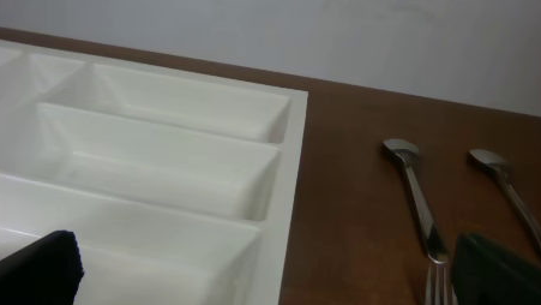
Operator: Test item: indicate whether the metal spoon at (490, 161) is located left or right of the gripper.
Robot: right
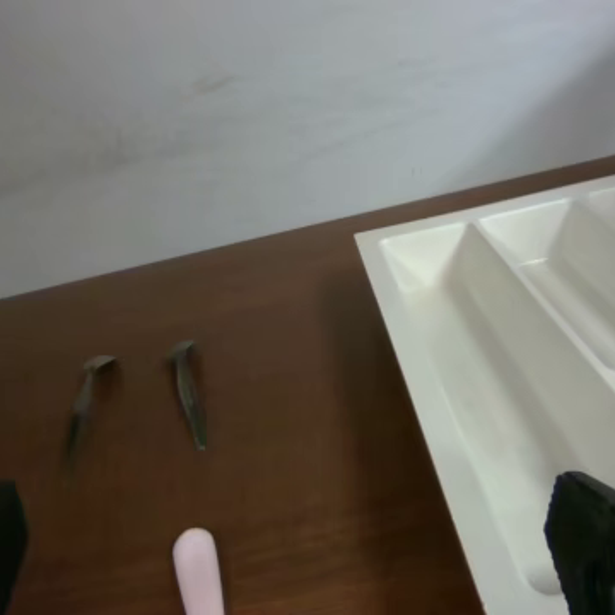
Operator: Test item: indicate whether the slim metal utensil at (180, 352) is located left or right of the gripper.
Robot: left
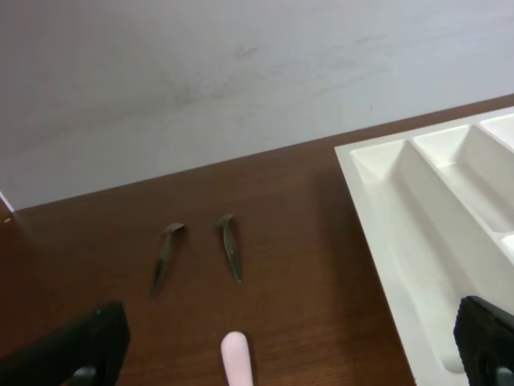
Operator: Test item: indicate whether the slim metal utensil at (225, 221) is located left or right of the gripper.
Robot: left
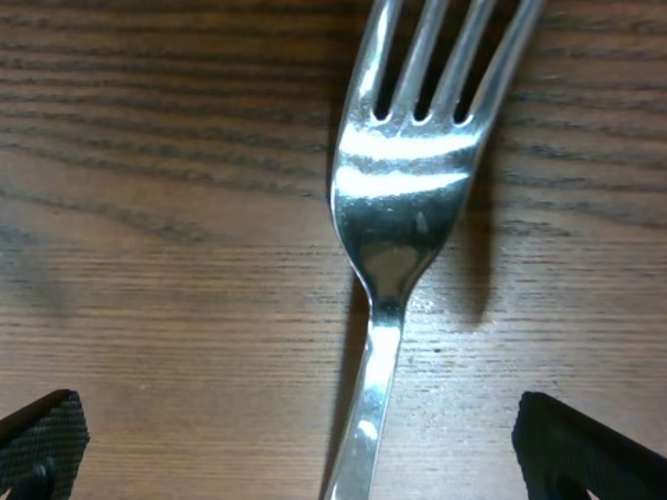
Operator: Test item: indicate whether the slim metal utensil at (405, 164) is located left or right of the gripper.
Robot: right
